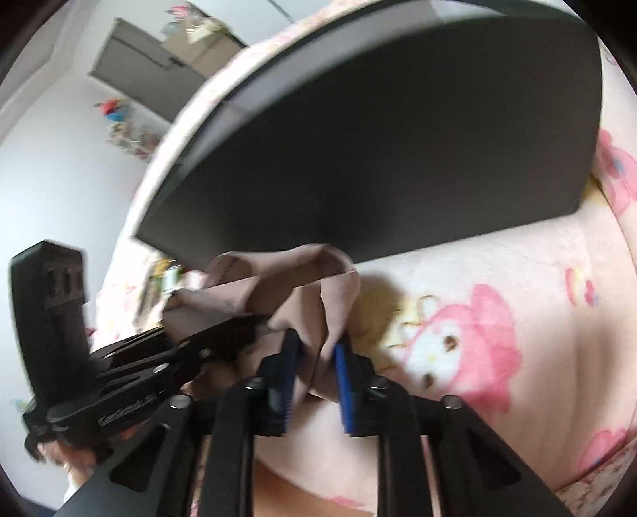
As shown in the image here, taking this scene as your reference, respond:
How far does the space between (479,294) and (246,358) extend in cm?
12.1

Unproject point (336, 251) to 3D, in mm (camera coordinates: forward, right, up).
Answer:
(118, 10, 10)

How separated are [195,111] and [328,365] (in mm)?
1074

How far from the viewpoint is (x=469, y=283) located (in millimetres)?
95

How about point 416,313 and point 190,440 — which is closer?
point 190,440

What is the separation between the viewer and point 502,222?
8.5cm

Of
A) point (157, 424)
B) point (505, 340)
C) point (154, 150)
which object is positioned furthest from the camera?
point (154, 150)

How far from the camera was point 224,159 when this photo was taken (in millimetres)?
75

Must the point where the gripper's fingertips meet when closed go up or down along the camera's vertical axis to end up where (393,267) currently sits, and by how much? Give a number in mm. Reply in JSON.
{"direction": "up", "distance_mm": 39}

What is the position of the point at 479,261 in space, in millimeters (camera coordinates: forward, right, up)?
(95, 75, 5)

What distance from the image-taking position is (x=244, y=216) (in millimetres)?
102

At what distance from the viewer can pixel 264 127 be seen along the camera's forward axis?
2.48 inches

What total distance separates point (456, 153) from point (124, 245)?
925 mm

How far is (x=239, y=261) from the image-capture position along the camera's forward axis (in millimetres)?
135

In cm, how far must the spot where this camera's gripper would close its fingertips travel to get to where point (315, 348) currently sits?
2.1

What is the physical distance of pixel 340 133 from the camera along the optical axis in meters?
0.06

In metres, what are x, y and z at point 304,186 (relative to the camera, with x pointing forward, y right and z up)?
(0.084, -0.004, 0.031)

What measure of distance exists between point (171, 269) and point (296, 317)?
0.25 metres

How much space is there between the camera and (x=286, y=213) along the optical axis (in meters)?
0.10

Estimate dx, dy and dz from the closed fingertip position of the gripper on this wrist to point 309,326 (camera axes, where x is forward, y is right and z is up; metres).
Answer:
(-0.019, -0.004, 0.012)

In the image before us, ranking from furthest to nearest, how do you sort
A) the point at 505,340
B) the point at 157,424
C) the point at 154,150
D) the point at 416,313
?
the point at 154,150, the point at 416,313, the point at 505,340, the point at 157,424

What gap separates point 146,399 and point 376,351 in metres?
0.11

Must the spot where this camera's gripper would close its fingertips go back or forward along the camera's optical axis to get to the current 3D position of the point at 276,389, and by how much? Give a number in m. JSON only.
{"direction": "back", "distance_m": 0.052}

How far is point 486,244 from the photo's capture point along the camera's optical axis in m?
0.10

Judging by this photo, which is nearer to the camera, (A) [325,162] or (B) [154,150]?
(A) [325,162]

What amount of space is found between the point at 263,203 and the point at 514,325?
11.5cm

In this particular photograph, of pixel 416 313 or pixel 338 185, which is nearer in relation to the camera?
pixel 338 185
